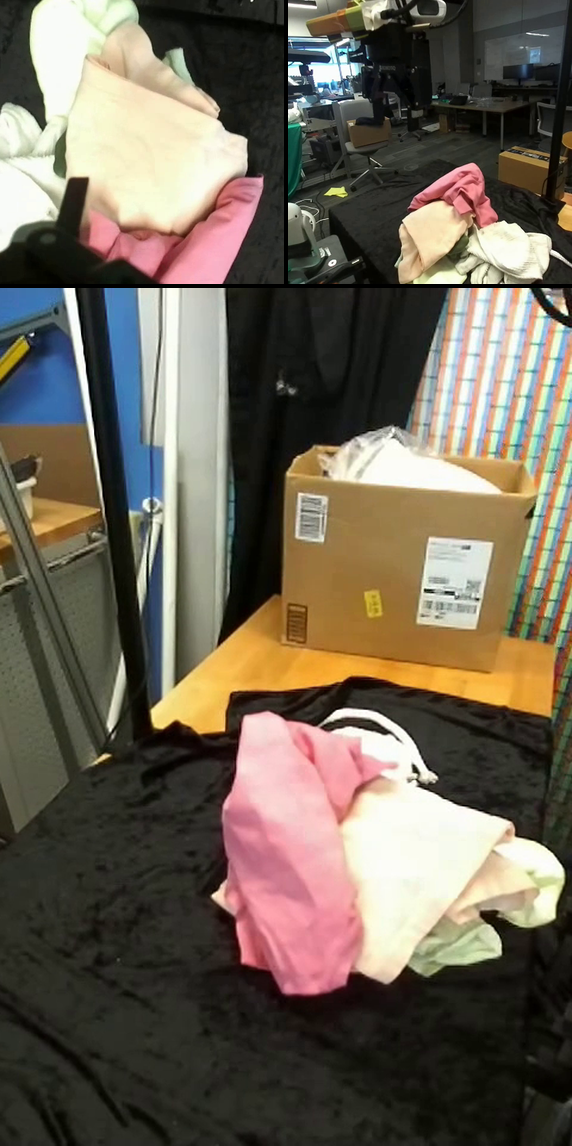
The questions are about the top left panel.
Judging by eye, the pale green cloth at [60, 47] is 19 in from the camera.
In the real scene, the pale green cloth at [60, 47] and the spot at pixel [83, 73] are separated by 2 in, point to point.
The spot at pixel [54, 57] has a depth from the camera of 19 in.
The segment joining the spot at pixel [40, 217] and the spot at pixel [54, 57] has a length of 7 in.
